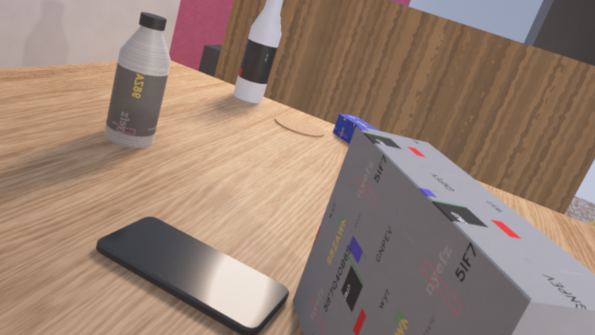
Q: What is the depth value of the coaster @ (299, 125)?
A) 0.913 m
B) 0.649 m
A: A)
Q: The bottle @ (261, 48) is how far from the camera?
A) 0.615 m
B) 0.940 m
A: B)
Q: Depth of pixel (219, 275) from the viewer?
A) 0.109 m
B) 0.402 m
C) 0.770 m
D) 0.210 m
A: B)
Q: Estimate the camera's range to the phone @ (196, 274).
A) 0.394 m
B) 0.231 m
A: A)
